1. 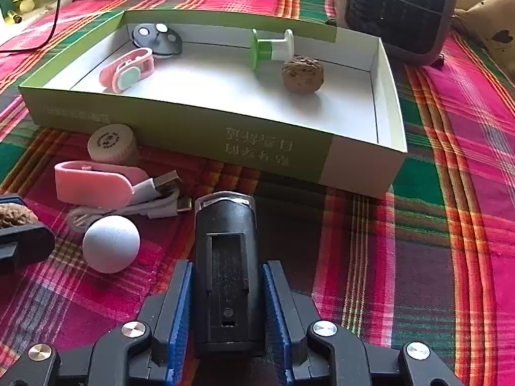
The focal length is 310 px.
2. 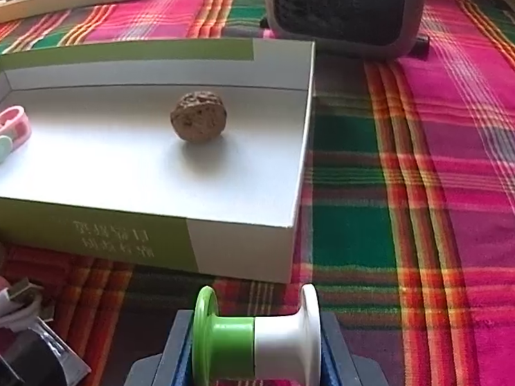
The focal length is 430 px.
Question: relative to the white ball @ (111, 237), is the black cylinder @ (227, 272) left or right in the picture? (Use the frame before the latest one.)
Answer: right

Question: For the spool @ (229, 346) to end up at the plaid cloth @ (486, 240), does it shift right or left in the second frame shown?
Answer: right

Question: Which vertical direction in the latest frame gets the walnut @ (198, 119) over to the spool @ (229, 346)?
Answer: down

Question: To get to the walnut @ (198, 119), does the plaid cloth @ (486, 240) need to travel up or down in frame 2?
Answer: up

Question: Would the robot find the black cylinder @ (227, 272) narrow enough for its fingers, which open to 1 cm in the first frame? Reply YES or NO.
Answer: NO

